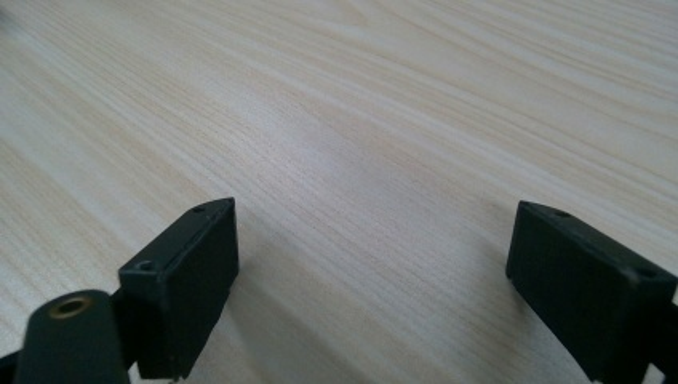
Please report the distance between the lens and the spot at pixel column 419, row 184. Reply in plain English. Its depth is about 11.9 centimetres.
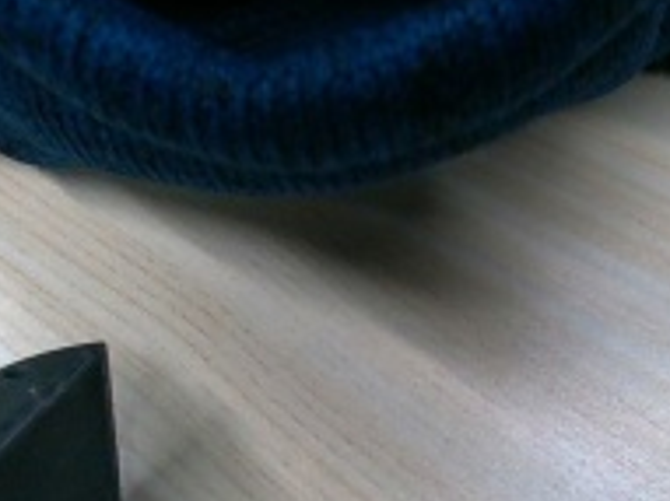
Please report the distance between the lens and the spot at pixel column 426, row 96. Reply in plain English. Its depth is about 7.4 centimetres.
